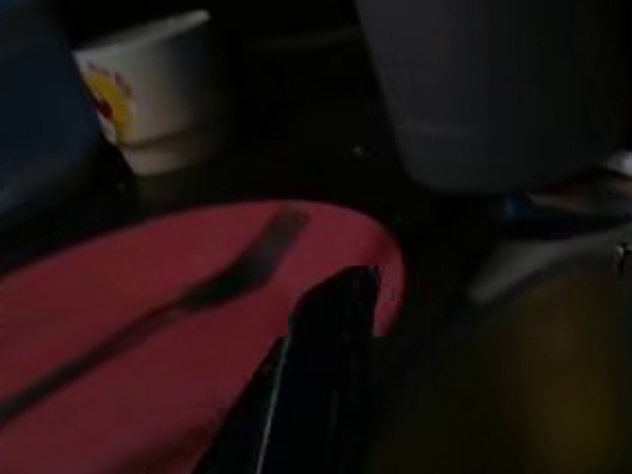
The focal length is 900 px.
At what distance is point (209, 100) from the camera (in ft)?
1.724

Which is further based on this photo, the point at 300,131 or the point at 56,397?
the point at 300,131

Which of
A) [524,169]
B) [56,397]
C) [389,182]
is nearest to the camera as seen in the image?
[56,397]

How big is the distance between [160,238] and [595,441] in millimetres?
198

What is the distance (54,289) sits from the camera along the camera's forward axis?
38.0cm

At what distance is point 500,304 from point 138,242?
6.02 inches

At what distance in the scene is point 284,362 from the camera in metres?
0.089

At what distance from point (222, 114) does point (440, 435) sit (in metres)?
0.274

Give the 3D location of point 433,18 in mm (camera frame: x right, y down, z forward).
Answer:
(47, -86, 342)

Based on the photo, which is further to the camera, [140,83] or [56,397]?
[140,83]

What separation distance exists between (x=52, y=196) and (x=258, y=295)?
0.252 meters

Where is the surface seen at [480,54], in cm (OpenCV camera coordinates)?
(6.5, -7.2, 34.1)

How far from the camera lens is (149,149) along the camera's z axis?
53.1 cm

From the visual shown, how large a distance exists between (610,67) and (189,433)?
0.216m

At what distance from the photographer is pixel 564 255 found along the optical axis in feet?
1.184

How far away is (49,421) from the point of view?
0.302 meters

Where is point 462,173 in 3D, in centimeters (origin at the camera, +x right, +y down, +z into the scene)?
(6.2, -2.7, 37.0)

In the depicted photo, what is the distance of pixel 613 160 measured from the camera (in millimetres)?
360

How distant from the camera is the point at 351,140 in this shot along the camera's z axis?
0.487 metres

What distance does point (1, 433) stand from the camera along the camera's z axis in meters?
0.305

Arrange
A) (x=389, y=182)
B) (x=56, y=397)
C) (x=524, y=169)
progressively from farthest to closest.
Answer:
(x=389, y=182) → (x=524, y=169) → (x=56, y=397)

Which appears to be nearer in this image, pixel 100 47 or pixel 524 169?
pixel 524 169

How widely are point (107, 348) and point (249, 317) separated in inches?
2.04
